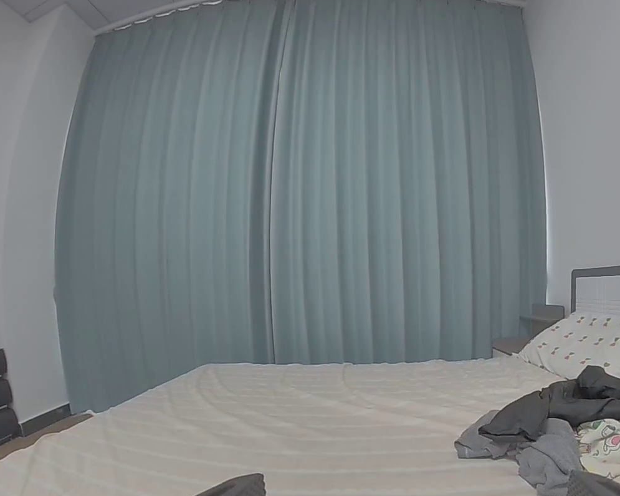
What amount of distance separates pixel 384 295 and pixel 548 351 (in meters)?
0.949

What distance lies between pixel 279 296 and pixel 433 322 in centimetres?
90.1

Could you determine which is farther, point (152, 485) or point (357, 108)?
point (357, 108)

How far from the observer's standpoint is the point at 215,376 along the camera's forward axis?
55.77 inches

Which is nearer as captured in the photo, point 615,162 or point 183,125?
point 615,162

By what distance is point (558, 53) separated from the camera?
146.8 cm

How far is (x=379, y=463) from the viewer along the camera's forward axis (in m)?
0.554

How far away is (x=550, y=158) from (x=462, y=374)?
1.484 metres

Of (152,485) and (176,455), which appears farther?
(176,455)

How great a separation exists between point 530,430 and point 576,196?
1.476m

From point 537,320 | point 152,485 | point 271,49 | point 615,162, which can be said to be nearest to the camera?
point 152,485

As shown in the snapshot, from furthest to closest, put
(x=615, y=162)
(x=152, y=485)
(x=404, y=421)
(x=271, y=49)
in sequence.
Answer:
(x=271, y=49)
(x=615, y=162)
(x=404, y=421)
(x=152, y=485)

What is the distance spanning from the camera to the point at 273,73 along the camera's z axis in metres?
2.084

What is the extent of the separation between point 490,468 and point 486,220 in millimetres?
1616

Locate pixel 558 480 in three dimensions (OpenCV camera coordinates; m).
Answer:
(0.371, 0.360, 0.314)

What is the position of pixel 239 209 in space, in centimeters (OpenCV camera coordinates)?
(-41.4, -22.7, 198.2)

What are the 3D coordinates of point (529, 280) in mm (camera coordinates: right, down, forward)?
(1339, 159, 1683)

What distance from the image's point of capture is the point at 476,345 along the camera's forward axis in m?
1.695

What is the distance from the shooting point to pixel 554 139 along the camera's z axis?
1572mm

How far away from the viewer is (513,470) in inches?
16.66

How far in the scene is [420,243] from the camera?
1.800 m

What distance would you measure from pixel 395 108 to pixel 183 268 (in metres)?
1.589

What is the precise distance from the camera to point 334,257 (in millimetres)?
1866
